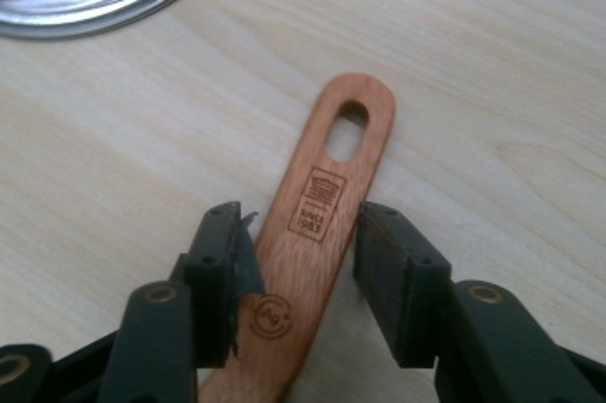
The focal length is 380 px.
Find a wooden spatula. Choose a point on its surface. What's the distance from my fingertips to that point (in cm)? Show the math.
Where the fingertips would meet: at (294, 228), depth ≈ 11.2 cm
Wooden spatula: at (312, 250), depth ≈ 11.3 cm
Ahead = object depth - fingertip depth = 11.3 - 11.2 = 0.1 cm
Right of the fingertips ≈ 0.6 cm
Down from the fingertips ≈ 0.7 cm
Distance = √(ahead² + right² + down²) = √(0.1² + 0.6² + 0.7²) = 0.9 cm
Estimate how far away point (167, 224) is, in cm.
12.3
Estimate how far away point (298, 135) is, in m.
0.127
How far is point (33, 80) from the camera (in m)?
0.135
